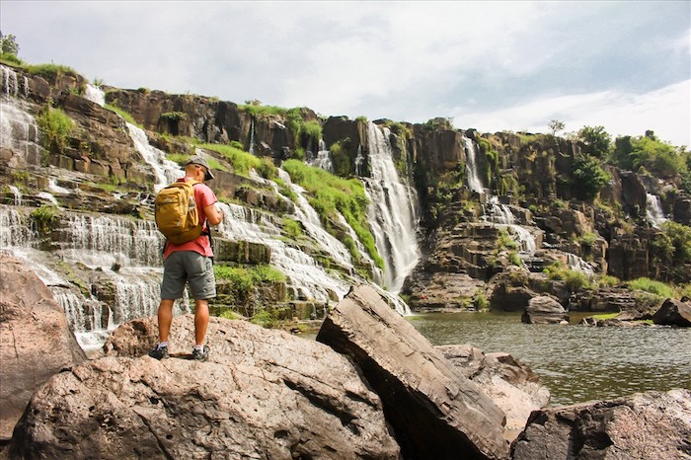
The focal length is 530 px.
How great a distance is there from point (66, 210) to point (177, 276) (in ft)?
46.9

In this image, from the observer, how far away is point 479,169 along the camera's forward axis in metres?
49.8

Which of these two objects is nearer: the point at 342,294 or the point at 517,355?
the point at 517,355

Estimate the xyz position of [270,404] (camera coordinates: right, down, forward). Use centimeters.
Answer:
(-63, 148, 446)

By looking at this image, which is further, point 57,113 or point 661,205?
point 661,205

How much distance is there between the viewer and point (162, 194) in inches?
194

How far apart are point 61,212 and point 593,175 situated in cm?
4988

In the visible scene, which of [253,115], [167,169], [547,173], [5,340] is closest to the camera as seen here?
[5,340]

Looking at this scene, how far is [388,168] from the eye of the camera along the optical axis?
44969 millimetres

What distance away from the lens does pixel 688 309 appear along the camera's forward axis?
21.4 m

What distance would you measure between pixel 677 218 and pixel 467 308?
1534 inches

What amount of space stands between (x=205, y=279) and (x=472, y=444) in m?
3.08

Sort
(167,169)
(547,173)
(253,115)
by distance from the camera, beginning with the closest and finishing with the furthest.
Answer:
(167,169), (253,115), (547,173)

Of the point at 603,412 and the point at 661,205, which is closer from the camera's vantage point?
the point at 603,412

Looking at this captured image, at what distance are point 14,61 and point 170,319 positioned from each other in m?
32.5

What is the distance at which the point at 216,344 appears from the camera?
200 inches

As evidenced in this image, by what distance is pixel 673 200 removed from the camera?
59.7 m

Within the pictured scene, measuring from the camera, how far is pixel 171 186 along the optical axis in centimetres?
500

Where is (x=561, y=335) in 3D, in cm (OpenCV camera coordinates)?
(751, 366, 1834)

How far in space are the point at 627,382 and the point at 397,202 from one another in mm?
33317

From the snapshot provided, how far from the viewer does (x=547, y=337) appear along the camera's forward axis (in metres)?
17.8

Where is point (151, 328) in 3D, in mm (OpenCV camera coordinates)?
(-2035, 1030, 5523)

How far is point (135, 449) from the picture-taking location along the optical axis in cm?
388
